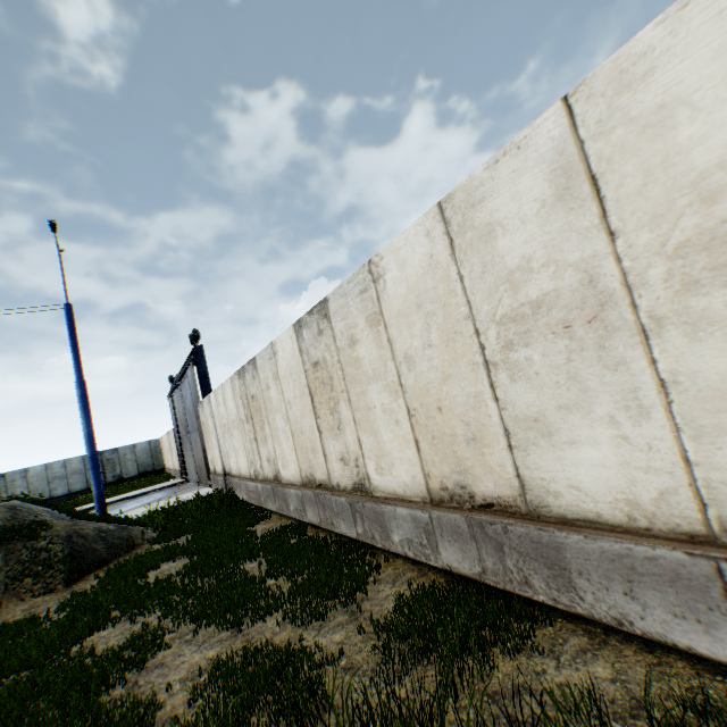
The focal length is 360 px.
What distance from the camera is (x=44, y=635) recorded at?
4.90m

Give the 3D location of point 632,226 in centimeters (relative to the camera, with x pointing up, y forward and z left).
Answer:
(84, 223, -165)

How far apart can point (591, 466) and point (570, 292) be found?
1259mm

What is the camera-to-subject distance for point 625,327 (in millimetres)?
2332

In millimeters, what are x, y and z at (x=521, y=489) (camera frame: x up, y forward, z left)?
(-1077, 3119, -1360)

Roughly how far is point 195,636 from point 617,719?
164 inches

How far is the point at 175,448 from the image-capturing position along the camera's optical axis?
80.9ft

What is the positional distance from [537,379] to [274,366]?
18.4 ft

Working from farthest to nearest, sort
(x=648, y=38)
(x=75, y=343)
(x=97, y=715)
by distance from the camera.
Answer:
1. (x=75, y=343)
2. (x=97, y=715)
3. (x=648, y=38)

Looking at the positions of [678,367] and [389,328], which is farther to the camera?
[389,328]

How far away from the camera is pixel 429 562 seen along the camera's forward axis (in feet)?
13.8

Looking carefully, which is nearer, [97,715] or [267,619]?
[97,715]

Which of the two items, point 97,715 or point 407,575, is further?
point 407,575

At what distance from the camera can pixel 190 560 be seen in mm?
6781

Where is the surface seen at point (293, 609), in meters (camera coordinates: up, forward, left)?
(-2.67, 3.95, 0.76)

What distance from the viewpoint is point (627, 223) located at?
224 centimetres

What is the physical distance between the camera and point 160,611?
16.8 ft

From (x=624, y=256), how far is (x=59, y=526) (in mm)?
11388

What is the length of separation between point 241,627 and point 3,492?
36.3m

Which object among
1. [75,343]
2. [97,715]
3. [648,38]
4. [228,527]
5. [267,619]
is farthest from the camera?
[75,343]

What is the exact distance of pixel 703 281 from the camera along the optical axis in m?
2.00

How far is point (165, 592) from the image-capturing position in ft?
18.3

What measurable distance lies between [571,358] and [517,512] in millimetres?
1468
